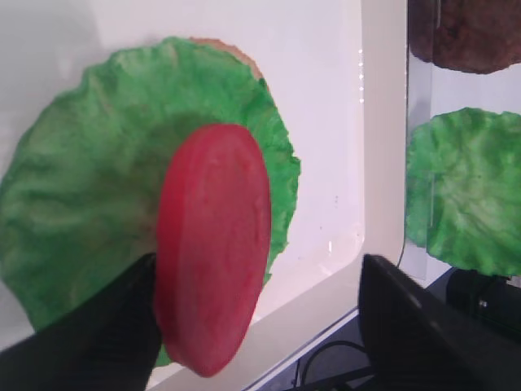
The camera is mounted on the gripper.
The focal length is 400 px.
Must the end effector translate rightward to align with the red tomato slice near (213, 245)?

No.

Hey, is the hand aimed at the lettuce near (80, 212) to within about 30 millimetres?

No.

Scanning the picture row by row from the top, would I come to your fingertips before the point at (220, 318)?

Yes.

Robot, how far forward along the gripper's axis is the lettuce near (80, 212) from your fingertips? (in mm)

~13 millimetres.

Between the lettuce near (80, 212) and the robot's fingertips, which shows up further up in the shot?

The lettuce near (80, 212).

